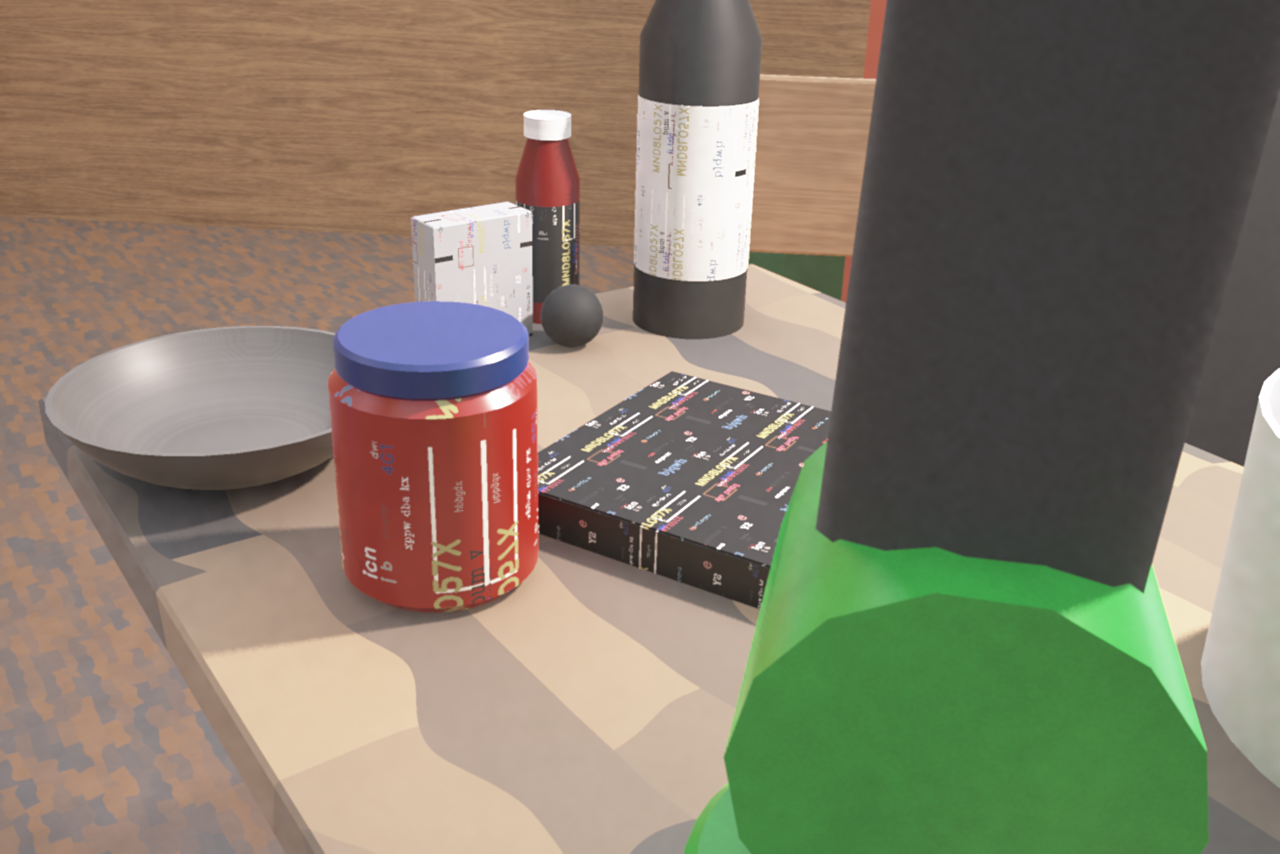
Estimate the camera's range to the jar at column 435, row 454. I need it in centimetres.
The jar at column 435, row 454 sits about 48.5cm away.
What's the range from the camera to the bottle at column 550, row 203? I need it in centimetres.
Approximately 80.7cm.
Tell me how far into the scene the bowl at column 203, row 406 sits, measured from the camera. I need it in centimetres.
The camera is 68.5cm from the bowl at column 203, row 406.
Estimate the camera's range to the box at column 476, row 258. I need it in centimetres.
Around 77.2cm.
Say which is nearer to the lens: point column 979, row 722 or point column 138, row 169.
Point column 979, row 722 is closer to the camera.
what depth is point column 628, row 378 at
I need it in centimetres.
Point column 628, row 378 sits about 75.9cm away.
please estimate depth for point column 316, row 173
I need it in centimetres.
Estimated at 405.0cm.
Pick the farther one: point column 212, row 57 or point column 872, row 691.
Point column 212, row 57 is further.
